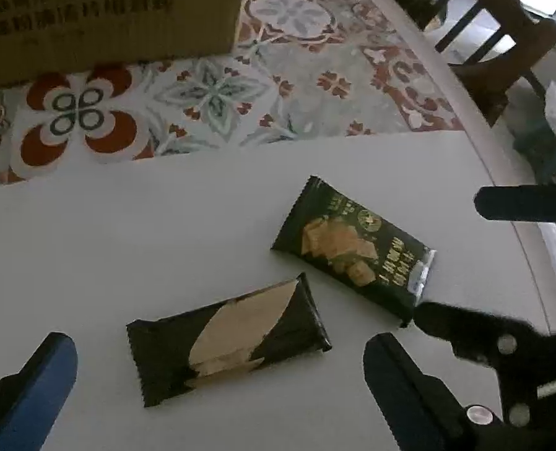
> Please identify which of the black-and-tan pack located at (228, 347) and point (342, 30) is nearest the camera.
The black-and-tan pack located at (228, 347)
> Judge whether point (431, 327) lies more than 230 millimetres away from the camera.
No
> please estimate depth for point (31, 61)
200 millimetres
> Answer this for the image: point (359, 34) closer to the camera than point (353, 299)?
No
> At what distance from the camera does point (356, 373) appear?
180 millimetres
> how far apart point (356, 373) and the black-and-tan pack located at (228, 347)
68 millimetres
